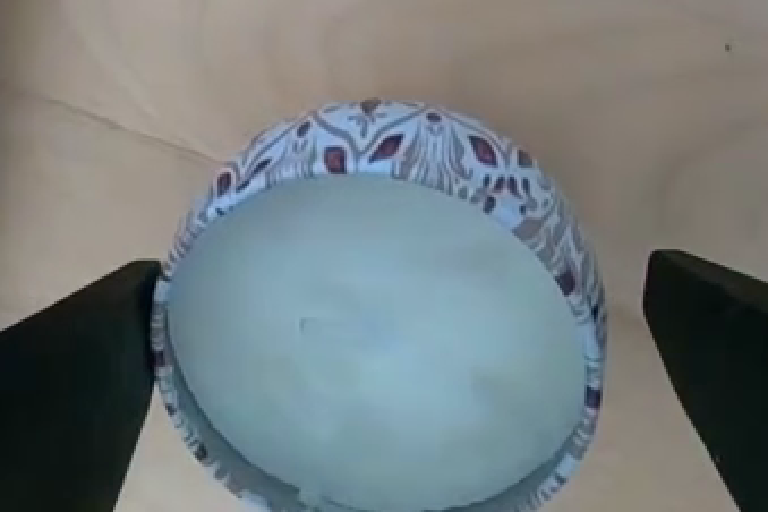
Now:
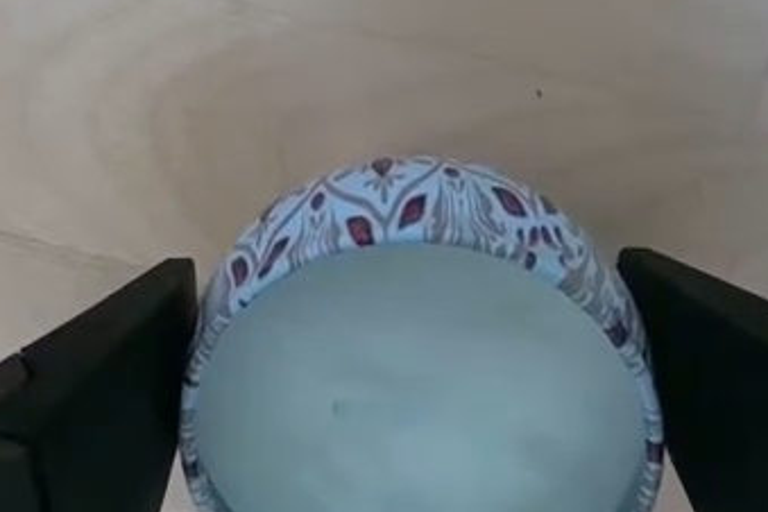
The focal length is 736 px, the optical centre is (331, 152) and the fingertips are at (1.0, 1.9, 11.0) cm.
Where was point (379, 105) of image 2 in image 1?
[561, 43]
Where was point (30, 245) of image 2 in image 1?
[188, 157]
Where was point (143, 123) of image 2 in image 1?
[320, 44]
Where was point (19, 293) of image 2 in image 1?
[163, 199]
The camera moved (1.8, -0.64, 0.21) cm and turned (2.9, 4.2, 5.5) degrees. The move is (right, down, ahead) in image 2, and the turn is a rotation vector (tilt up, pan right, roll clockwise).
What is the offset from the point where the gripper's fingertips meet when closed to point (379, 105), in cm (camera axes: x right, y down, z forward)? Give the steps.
In image 1: (561, 43)
Lens distortion: small
With the camera's turn undone = (561, 43) rotated by (-2.9, -4.2, -5.5) degrees = (492, 64)
Shift in x = 492 - 379 = 113 px
Pixels from centre = 492 - 331 = 161 px
Depth = (focal length * move right - pixels from centre * move ahead) / shift = (736 * 1.8 - 161 * 0.21) / 113 = (1324.8 - 33.81) / 113 = 1290.99 / 113 = 11.4 cm
Right of the camera = (x - centre x) * depth / focal length = (379 - 331) * 11.4 / 736 = 0.7 cm
Down from the camera = (y - centre y) * depth / focal length = (105 - 152) * 11.4 / 736 = -0.7 cm
From the fingertips = (right, down, depth) - fingertips = (0.7, -0.7, 11.4) - (1.0, 1.9, 11.0) = (-0.3, -2.6, 0.4) cm
If I closed now, would that point be between the fingertips? no
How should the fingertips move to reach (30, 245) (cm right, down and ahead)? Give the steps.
In image 1: (188, 157)
Lens distortion: small
With the camera's turn undone = (188, 157) rotated by (-2.9, -4.2, -5.5) degrees = (134, 211)
Shift in x = 134 - 30 = 104 px
Pixels from centre = 134 - 331 = -197 px
Depth = (focal length * move right - pixels from centre * move ahead) / shift = (736 * 1.8 - (-197) * 0.21) / 104 = (1324.8 - (-41.37)) / 104 = 1366.17 / 104 = 13.1 cm
Right of the camera = (x - centre x) * depth / focal length = (30 - 331) * 13.1 / 736 = -5.4 cm
Down from the camera = (y - centre y) * depth / focal length = (245 - 152) * 13.1 / 736 = 1.7 cm
From the fingertips = (right, down, depth) - fingertips = (-5.4, 1.7, 13.1) - (1.0, 1.9, 11.0) = (-6.4, -0.2, 2.1) cm
If I closed now, would that point be between the fingertips? no
